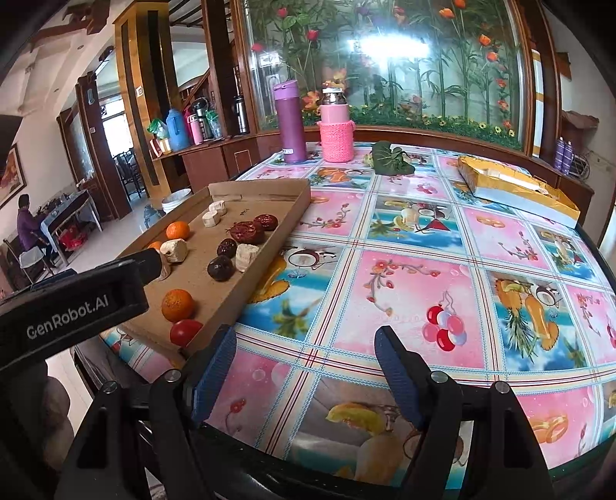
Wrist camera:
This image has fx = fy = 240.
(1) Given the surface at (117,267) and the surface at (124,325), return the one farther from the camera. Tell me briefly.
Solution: The surface at (124,325) is further away.
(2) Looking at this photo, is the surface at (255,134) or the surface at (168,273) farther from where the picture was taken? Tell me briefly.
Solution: The surface at (255,134), it's more distant.
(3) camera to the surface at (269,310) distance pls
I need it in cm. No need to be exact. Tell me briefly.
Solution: The depth is 20cm.
